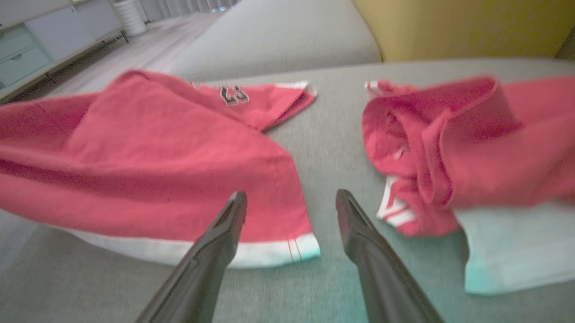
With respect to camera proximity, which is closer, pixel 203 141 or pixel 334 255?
pixel 334 255

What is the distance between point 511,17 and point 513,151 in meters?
0.429

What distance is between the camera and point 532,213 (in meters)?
0.128

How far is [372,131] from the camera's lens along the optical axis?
0.600ft

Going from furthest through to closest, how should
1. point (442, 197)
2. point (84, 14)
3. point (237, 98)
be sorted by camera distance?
point (84, 14) > point (237, 98) > point (442, 197)

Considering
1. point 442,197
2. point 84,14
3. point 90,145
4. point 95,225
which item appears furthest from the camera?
point 84,14

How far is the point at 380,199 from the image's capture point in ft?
0.523

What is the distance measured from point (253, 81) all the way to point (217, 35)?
1.323 ft

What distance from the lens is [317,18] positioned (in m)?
0.600

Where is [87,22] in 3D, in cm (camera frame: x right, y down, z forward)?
(-193.3, -151.4, 200.8)

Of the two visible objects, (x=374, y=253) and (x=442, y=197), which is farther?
(x=442, y=197)

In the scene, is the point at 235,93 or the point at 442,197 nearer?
the point at 442,197

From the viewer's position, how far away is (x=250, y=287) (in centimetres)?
13.7

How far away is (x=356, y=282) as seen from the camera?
5.12 inches

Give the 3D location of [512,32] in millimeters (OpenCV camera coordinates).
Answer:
(396, -261, 363)

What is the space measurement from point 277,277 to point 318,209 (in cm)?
5.4

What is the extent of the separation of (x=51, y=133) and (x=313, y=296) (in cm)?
25.5

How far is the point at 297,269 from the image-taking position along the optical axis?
139mm

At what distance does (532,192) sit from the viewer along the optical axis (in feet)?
0.380

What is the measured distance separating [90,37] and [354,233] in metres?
3.111

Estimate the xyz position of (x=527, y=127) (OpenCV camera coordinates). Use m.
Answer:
(0.148, -0.032, 0.129)

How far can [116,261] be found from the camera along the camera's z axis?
162mm

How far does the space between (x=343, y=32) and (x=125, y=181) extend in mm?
588
